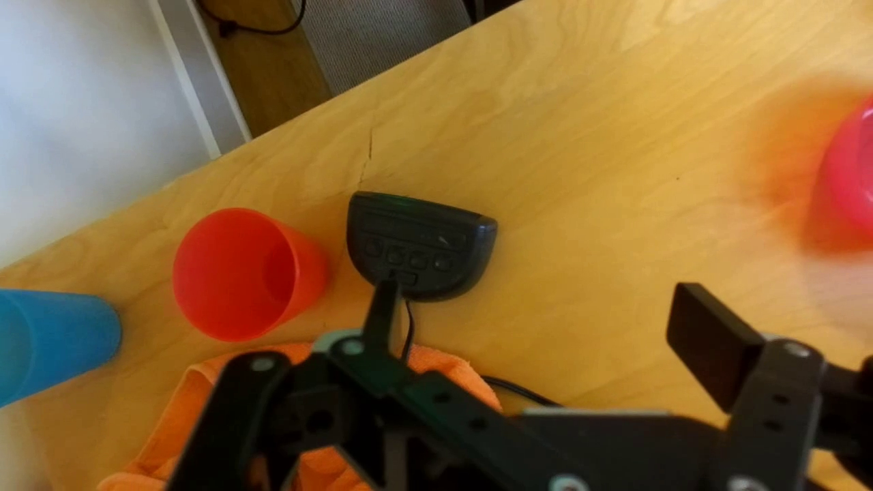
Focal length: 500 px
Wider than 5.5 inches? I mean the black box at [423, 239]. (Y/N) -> N
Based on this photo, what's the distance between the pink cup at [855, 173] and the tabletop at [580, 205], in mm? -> I'd say 159 millimetres.
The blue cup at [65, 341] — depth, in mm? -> Estimated at 322 millimetres.
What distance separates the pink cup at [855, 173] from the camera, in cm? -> It's 29.9 centimetres away.
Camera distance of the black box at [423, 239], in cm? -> 31.5 centimetres or so.
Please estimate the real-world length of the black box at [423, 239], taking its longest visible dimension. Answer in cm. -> About 9.3 centimetres.
